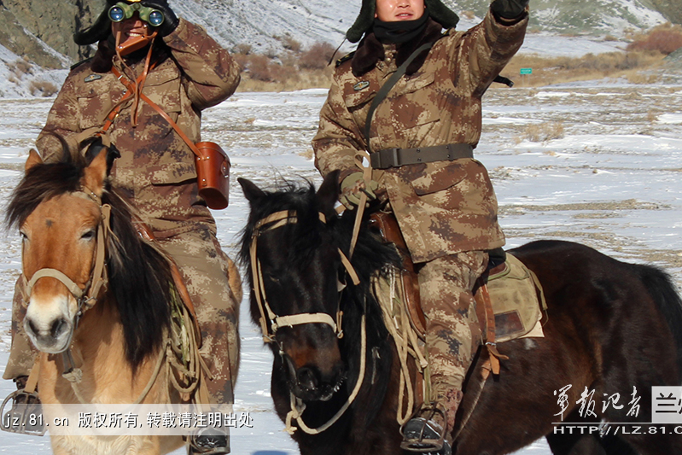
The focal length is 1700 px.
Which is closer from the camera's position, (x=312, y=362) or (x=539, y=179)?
(x=312, y=362)

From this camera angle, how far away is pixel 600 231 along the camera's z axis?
79.1 ft

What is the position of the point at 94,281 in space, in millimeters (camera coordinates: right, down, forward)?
(-940, 205, 6489)

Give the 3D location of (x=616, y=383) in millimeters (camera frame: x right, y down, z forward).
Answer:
(1430, 810, 8832)

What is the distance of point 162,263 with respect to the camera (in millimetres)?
7961

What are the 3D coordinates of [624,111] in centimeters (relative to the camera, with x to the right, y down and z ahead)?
(834, -341, 5002)

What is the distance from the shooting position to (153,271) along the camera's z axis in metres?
7.64

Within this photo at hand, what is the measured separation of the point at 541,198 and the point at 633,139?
11.4m

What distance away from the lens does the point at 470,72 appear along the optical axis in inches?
319

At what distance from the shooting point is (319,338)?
22.4ft

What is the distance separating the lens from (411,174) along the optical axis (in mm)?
8224

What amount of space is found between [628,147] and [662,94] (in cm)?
2106

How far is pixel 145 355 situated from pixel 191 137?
1.78 m

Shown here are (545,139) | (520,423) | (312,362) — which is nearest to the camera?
(312,362)

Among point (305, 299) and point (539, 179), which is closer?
point (305, 299)

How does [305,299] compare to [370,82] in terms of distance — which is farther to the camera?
[370,82]

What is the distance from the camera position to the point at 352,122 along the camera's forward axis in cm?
871

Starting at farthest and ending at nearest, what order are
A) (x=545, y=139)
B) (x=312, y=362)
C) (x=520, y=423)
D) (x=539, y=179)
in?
(x=545, y=139)
(x=539, y=179)
(x=520, y=423)
(x=312, y=362)

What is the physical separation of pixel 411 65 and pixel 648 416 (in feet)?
7.24

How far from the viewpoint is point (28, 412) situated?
7.66 m

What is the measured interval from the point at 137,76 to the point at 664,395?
3204mm

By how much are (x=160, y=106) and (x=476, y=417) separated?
2306 mm

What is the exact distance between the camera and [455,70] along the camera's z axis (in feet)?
26.9
